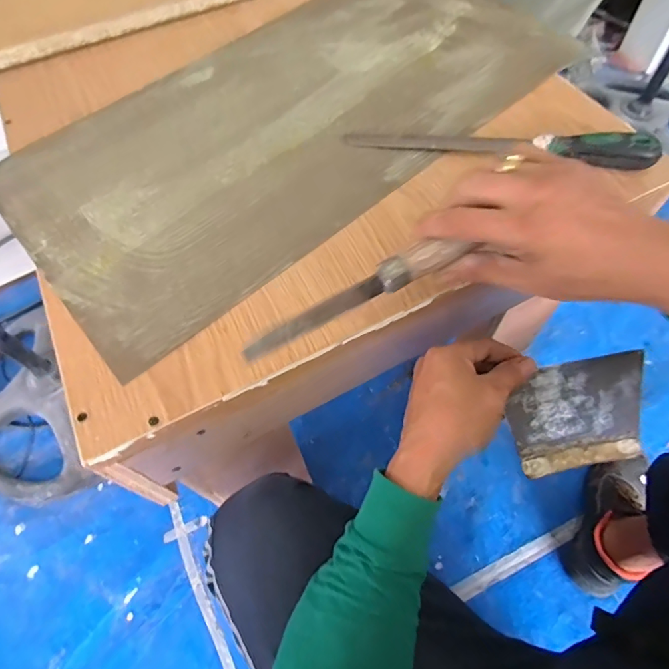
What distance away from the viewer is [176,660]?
78.6 centimetres

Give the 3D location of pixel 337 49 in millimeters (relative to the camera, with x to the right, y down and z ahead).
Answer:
(4, -362, 580)

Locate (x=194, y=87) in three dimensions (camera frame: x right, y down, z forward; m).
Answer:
(-0.169, -0.299, 0.553)

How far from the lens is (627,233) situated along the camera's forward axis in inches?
12.04

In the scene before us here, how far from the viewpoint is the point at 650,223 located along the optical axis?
308 millimetres

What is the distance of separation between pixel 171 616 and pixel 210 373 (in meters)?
0.666

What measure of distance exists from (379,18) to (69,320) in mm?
537

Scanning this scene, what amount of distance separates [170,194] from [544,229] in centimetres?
35.4

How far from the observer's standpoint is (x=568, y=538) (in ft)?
2.791

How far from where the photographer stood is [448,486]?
0.917m

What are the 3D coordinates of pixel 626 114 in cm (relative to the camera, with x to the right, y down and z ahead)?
(85.2, -64.1, 133.2)

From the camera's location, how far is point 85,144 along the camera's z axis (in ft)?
1.694

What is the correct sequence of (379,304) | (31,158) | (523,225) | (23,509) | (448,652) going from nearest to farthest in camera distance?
(523,225) < (379,304) < (448,652) < (31,158) < (23,509)

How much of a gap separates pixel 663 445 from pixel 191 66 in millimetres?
1078

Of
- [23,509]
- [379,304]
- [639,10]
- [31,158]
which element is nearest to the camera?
[379,304]

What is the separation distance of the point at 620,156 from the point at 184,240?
1.404 feet

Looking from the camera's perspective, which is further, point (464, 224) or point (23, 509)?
point (23, 509)

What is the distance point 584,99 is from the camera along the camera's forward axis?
50.8 cm

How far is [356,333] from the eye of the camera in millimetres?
381

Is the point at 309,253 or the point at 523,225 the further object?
the point at 309,253

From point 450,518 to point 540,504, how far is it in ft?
0.589

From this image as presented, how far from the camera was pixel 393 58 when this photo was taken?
21.94 inches

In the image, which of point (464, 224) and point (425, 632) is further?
point (425, 632)
